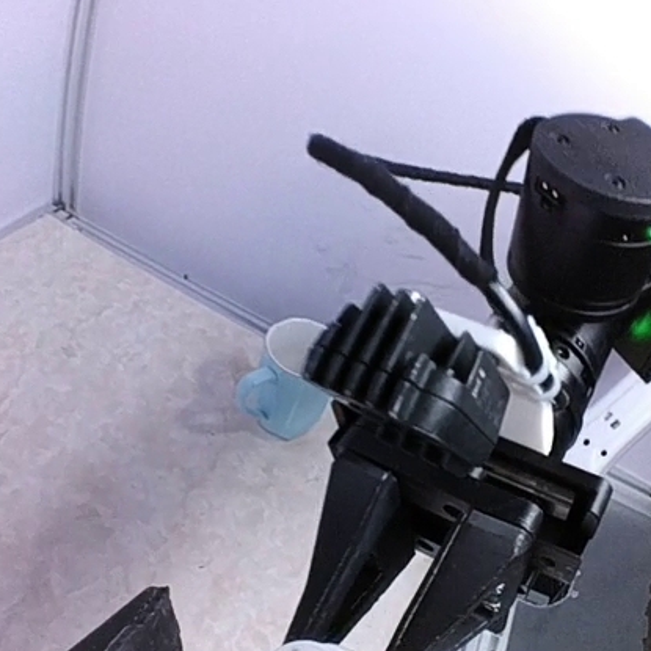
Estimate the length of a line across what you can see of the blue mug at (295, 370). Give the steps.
Actual span ≈ 12.3 cm
Endpoints: (264, 428), (321, 325)
Apparent span = √((321 - 264)² + (428 - 325)²) = 118 px
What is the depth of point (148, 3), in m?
0.56
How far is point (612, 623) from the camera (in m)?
0.54
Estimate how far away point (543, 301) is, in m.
0.20
